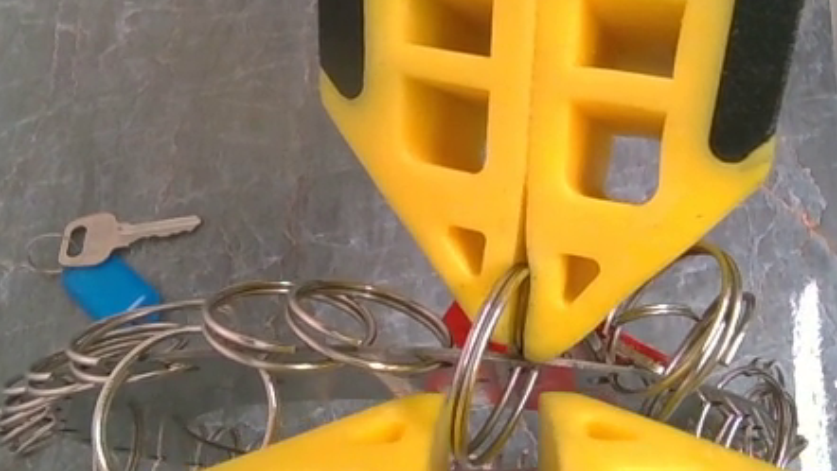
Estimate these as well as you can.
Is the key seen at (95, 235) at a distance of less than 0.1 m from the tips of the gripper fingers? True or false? false
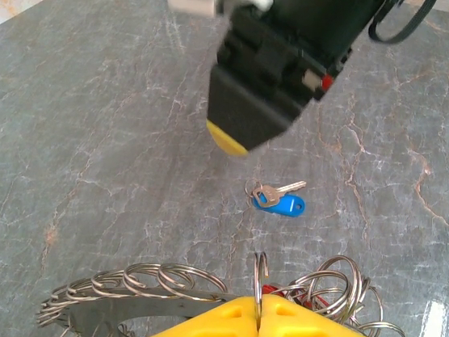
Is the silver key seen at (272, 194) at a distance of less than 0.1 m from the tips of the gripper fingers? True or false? false
